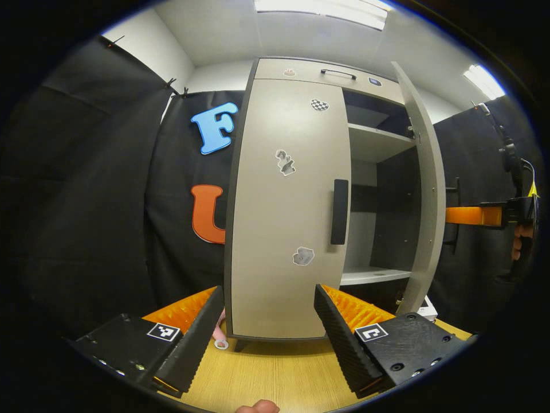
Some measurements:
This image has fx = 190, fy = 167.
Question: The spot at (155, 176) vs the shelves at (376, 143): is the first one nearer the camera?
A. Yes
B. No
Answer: B

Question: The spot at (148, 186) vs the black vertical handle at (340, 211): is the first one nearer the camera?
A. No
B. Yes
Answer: A

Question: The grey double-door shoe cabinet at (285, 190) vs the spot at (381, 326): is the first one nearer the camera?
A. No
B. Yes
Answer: A

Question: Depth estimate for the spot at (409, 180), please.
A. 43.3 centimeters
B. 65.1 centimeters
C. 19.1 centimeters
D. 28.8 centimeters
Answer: A

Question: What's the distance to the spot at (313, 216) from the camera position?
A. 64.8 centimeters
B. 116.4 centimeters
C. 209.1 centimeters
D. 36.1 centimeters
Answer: D

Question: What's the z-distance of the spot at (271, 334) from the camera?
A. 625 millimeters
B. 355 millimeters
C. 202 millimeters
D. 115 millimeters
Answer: B

